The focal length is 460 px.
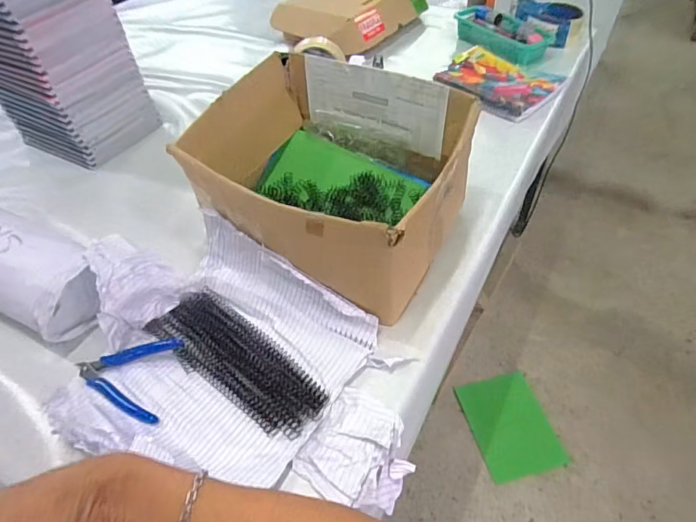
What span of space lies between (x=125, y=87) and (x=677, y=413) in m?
1.49

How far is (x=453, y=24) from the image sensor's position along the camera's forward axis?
3.394ft

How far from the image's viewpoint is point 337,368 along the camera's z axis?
48.8 centimetres

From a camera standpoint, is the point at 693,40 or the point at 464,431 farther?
the point at 693,40

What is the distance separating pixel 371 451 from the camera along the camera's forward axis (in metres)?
0.42

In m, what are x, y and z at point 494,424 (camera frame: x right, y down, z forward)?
(0.391, 0.437, 1.228)

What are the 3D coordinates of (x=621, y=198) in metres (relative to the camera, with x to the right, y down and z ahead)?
(1.013, -0.233, 1.700)

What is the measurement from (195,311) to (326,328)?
15.7 cm

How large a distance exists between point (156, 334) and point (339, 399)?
23.0 cm

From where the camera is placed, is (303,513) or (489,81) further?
(489,81)

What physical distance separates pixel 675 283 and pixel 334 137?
139.6 centimetres

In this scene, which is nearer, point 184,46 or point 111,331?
point 111,331

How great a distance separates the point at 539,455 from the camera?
1.18m

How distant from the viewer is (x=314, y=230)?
437 millimetres

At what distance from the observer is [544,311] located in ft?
4.83

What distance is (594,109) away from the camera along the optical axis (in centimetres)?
202.2

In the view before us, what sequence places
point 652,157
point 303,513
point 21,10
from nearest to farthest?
point 303,513 → point 21,10 → point 652,157

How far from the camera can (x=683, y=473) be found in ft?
3.70

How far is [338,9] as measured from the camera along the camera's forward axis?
0.90 metres

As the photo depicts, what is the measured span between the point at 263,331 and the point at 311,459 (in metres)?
0.16

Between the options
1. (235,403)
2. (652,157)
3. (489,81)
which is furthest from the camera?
(652,157)

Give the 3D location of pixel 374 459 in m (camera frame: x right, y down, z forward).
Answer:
(0.024, 0.180, 0.415)

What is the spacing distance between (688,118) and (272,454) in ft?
7.41
